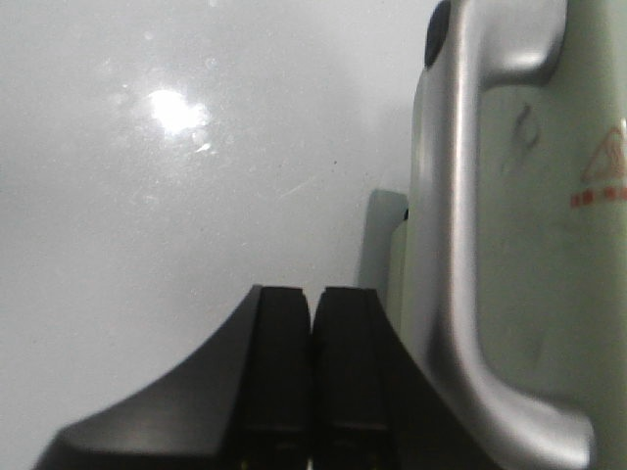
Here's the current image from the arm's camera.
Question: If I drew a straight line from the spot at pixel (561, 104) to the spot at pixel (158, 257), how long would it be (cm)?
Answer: 24.6 centimeters

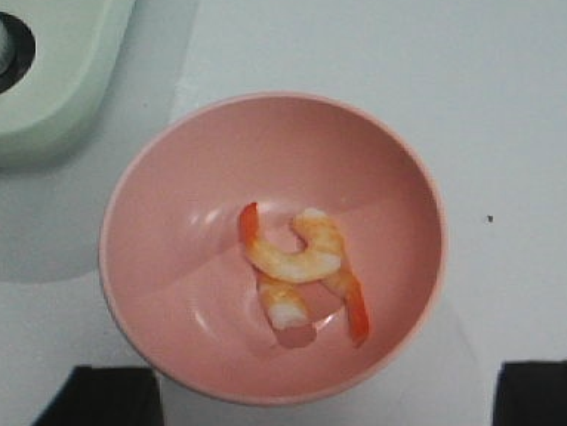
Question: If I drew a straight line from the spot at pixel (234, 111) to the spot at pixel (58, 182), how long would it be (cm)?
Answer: 10.9 centimeters

